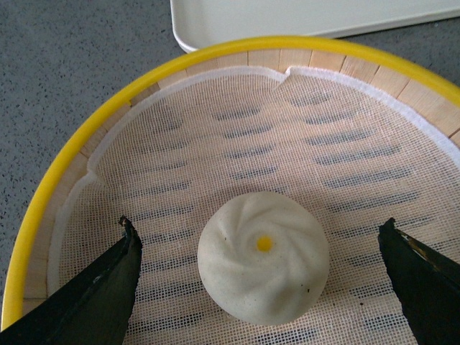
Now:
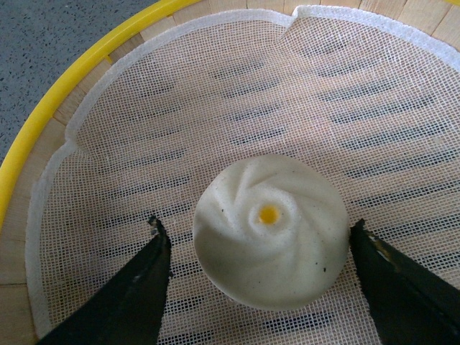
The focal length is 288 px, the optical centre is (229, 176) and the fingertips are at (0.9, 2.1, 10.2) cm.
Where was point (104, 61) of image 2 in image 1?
[125, 105]
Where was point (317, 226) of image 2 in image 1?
[303, 254]
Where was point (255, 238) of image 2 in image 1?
[252, 263]
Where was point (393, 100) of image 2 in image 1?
[367, 147]
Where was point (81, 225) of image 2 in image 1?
[95, 246]
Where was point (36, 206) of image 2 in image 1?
[58, 228]
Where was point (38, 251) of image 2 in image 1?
[58, 269]
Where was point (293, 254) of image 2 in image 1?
[283, 277]
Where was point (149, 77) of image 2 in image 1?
[161, 118]
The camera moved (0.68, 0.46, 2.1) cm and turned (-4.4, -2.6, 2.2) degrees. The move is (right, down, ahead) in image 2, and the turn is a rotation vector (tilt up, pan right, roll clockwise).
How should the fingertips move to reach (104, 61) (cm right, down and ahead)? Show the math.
Match in image 1: (125, 105)
Lens distortion: small
With the camera's turn undone = (125, 105) rotated by (4.4, 2.6, -2.2) degrees = (134, 86)
Shift in x = 134 - 104 = 30 px
Pixels from centre = 134 - 229 = -95 px
Depth = (focal length * move right - pixels from centre * move ahead) / shift = (288 * 0.68 - (-95) * 2.1) / 30 = (195.84 - (-199.5)) / 30 = 395.34 / 30 = 13.2 cm
Right of the camera = (x - centre x) * depth / focal length = (104 - 229) * 13.2 / 288 = -5.7 cm
Down from the camera = (y - centre y) * depth / focal length = (61 - 176) * 13.2 / 288 = -5.3 cm
From the fingertips = (right, down, depth) - fingertips = (-5.7, -5.3, 13.2) - (0.9, 2.1, 10.2) = (-6.6, -7.4, 3.0) cm
Between the fingers? no
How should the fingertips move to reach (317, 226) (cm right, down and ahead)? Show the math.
Match in image 1: (303, 254)
Lens distortion: small
With the camera's turn undone = (303, 254) rotated by (4.4, 2.6, -2.2) degrees = (318, 228)
Shift in y = 228 - 226 = 2 px, too small to triangulate
Depth by eye ~ 8.8 cm
Right of the camera = (x - centre x) * depth / focal length = (317 - 229) * 8.8 / 288 = 2.7 cm
Down from the camera = (y - centre y) * depth / focal length = (226 - 176) * 8.8 / 288 = 1.5 cm
From the fingertips = (right, down, depth) - fingertips = (2.7, 1.5, 8.8) - (0.9, 2.1, 10.2) = (1.8, -0.6, -1.4) cm
Between the fingers? maybe
